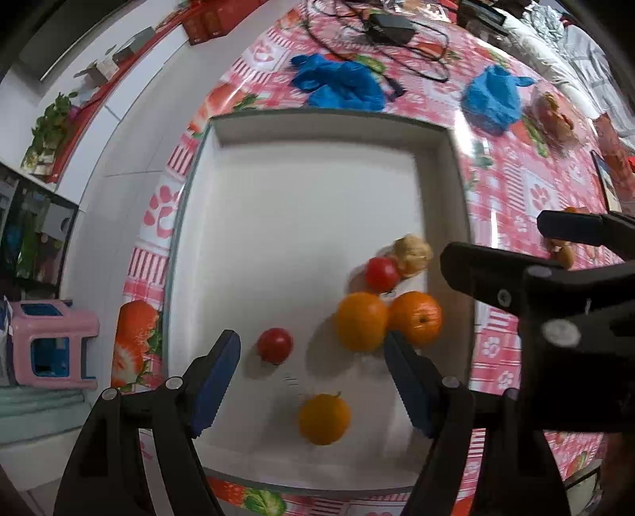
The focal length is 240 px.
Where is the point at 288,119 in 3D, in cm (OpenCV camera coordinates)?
(-2.0, -12.7, 17.8)

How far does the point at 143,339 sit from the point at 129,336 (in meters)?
0.013

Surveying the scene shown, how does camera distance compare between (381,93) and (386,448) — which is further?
(381,93)

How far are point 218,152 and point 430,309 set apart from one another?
22.0 cm

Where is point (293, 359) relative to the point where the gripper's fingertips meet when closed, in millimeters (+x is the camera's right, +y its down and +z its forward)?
(-13, 29, 37)

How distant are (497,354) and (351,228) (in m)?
0.168

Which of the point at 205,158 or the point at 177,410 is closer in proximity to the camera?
the point at 177,410

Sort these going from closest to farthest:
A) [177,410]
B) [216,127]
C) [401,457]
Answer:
[177,410] → [401,457] → [216,127]

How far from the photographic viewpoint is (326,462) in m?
0.150

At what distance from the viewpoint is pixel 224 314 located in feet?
0.581

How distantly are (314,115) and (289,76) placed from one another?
4.77 inches

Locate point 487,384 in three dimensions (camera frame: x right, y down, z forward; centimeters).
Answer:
(15.2, 9.8, 15.4)

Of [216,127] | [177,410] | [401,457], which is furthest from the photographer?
[216,127]

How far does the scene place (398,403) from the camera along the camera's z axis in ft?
0.512

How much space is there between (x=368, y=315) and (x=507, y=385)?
0.164 m

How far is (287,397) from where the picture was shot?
0.162 meters

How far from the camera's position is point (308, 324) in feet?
0.562

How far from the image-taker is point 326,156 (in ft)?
0.641

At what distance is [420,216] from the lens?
181 mm

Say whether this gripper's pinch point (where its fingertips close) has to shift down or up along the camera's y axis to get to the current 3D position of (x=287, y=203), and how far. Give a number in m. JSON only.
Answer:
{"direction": "up", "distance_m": 0.088}

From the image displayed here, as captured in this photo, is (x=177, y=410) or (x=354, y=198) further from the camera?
(x=354, y=198)

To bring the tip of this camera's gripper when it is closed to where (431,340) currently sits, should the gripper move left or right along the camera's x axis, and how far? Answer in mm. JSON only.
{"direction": "right", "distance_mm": 77}

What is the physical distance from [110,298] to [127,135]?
3.036 ft

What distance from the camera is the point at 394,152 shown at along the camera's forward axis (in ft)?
0.634

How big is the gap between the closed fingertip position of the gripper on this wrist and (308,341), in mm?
42

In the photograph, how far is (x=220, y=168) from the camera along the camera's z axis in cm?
20.0

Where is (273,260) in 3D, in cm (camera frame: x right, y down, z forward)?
(-2.9, -0.8, 18.2)
